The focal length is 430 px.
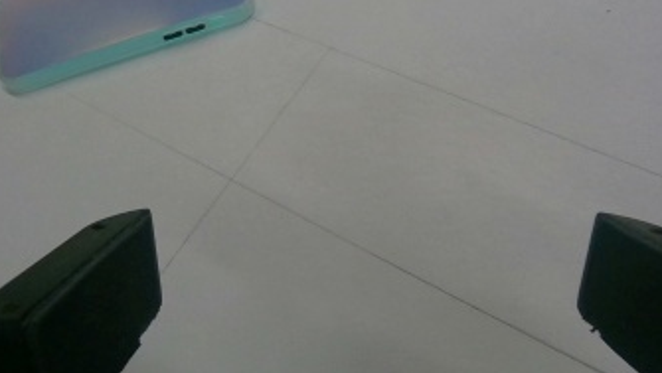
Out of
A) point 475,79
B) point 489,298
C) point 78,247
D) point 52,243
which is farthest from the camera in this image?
point 475,79

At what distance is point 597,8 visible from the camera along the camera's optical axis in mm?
238

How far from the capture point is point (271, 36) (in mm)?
245

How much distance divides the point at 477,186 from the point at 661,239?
0.12 m

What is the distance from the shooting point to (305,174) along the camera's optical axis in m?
0.20

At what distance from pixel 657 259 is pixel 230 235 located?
15.7 centimetres

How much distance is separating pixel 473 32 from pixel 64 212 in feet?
0.75

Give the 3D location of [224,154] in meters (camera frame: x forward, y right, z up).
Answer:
(0.212, -0.053, 0.015)

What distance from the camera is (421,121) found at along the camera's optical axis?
0.21m

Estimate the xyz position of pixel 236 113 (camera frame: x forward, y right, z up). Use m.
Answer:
(0.223, -0.049, 0.038)

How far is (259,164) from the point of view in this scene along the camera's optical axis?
0.21 meters

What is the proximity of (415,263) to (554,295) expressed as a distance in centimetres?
5.6

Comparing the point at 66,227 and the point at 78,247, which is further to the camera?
the point at 66,227

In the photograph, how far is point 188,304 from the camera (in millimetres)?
180

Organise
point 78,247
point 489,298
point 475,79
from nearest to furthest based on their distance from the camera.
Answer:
point 78,247 < point 489,298 < point 475,79

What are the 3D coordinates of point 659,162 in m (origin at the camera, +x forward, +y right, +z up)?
(0.195, 0.148, 0.011)

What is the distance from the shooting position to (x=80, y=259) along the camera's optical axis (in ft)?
0.22

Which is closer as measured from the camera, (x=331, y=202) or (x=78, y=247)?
(x=78, y=247)

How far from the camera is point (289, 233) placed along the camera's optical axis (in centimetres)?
19.1

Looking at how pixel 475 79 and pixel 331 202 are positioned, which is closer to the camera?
pixel 331 202

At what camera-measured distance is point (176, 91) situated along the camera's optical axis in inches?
9.15

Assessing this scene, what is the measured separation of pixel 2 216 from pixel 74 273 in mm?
185

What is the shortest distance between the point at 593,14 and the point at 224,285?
0.783ft
